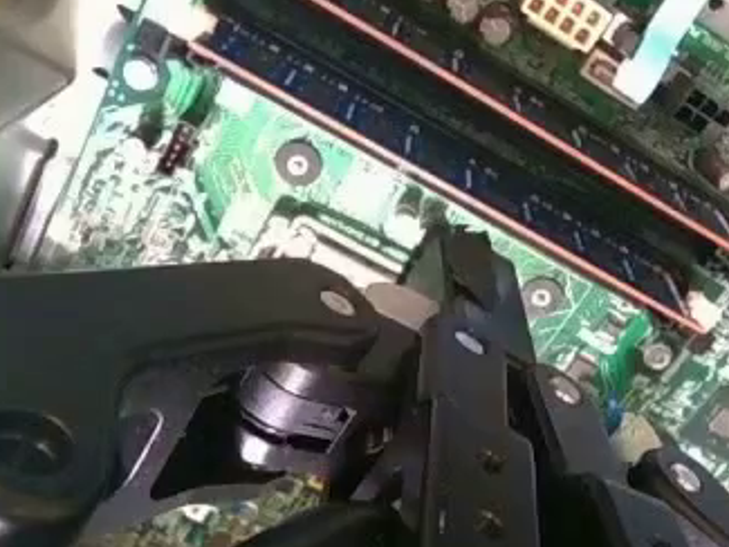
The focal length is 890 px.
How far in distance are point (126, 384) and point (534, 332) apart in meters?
0.18

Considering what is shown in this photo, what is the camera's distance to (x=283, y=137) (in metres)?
0.23

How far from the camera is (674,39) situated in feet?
0.63

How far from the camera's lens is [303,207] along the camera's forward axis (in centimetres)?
23.6

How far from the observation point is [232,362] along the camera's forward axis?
0.10m

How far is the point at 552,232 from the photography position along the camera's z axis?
20.8 cm

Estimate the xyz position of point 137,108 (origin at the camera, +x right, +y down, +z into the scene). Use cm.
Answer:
(-5.6, -4.1, 22.9)

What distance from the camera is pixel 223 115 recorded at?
0.23m

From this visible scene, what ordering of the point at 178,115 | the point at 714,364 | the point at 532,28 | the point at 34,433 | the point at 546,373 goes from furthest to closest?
the point at 714,364, the point at 178,115, the point at 532,28, the point at 546,373, the point at 34,433

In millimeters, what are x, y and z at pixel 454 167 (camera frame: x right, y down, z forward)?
(21, -25, 207)

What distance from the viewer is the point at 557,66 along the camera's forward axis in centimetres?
21.2

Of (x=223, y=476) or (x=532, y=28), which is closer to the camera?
(x=223, y=476)

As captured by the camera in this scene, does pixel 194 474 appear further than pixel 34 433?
Yes

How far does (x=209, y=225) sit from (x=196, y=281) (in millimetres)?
140

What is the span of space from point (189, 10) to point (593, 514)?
15.3cm

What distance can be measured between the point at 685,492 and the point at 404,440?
0.04 metres

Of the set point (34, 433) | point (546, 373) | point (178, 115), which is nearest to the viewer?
point (34, 433)

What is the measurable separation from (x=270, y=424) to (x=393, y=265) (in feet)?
0.44

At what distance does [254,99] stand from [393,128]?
1.57 inches

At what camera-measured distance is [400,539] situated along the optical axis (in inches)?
3.23

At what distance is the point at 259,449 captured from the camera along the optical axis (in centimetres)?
10.7

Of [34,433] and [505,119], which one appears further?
[505,119]

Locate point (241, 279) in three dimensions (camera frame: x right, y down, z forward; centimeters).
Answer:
(-1.5, 0.1, 10.9)
